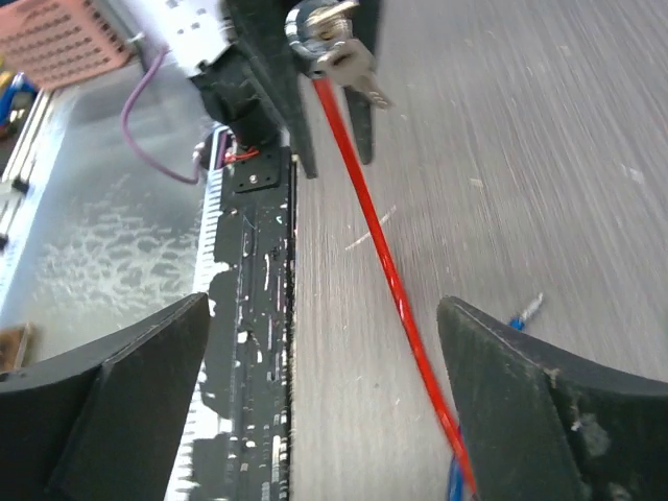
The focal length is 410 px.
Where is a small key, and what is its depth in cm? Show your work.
Pixel: (349, 63)
Edges: (351, 86), (372, 55)
Span in pixels = √((372 − 351)² + (86 − 55)²) = 37 px
Physical span ≈ 1.6 cm
Depth = focal length × physical span ÷ span in pixels = 410 × 1.6 ÷ 37 = 17.7 cm
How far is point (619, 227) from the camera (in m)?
0.405
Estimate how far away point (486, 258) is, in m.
0.431
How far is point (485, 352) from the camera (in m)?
0.106
